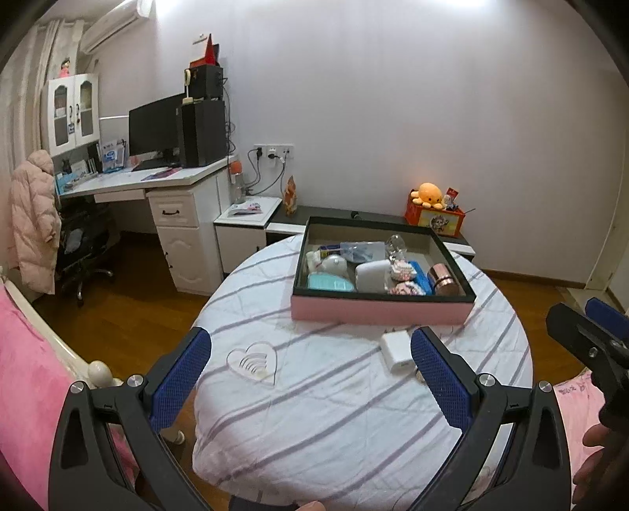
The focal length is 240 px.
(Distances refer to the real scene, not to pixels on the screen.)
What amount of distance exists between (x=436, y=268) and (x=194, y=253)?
1.163m

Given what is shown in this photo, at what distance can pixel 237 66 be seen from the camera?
1.072 m

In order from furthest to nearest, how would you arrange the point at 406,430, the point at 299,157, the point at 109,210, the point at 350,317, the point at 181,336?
the point at 109,210 > the point at 299,157 > the point at 181,336 > the point at 350,317 > the point at 406,430

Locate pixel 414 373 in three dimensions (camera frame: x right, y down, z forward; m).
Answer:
(0.136, 0.145, 0.263)

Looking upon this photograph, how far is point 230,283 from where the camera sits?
0.400 meters

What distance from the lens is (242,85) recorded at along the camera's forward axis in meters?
1.145

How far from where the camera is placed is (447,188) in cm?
131.7

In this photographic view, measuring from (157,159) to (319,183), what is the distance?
1.125 meters

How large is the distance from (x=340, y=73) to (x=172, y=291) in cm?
166.8

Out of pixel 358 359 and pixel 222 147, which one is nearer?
pixel 358 359

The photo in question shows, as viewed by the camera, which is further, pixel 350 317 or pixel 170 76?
pixel 170 76

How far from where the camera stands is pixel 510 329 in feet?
0.991

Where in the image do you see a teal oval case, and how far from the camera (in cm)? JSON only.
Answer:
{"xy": [329, 282], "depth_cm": 35.7}

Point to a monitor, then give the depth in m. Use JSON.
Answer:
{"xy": [155, 131], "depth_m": 1.174}

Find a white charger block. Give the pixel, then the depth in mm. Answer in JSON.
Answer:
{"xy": [397, 350], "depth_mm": 275}

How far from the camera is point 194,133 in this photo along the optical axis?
1029mm

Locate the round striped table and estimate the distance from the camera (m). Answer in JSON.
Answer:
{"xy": [334, 413], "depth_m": 0.222}

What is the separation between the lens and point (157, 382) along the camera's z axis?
0.063 m

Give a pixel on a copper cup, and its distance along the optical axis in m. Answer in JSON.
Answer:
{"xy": [443, 279], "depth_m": 0.358}

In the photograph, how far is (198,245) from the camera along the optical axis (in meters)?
1.164

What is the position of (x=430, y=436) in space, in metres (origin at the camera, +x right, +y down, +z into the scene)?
(0.133, 0.194, 0.186)

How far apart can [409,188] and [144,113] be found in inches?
71.17
